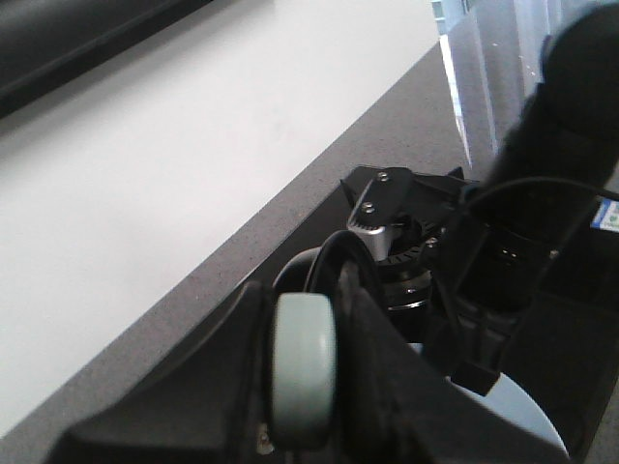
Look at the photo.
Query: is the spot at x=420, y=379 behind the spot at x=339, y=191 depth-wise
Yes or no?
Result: no
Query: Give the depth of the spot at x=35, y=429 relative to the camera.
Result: ~22.1 in
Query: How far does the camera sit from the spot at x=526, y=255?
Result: ~10.8 in
